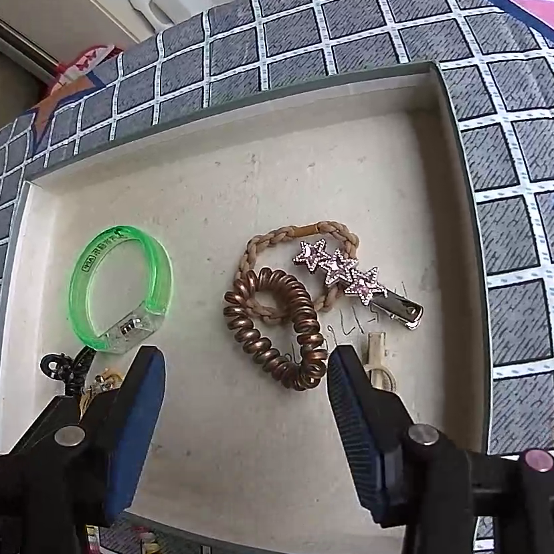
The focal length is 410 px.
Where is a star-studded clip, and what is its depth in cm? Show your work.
Location: (342, 269)
Edge pixels: (300, 249), (422, 314)
Apparent span = sqrt((422 - 300)^2 + (314 - 249)^2) = 138 px
True span: about 6.1 cm
Distance = focal length * true span / apparent span = 410 * 6.1 / 138 = 18.1 cm
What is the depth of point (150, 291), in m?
0.215
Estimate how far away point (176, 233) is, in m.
0.236
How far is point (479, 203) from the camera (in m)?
0.165
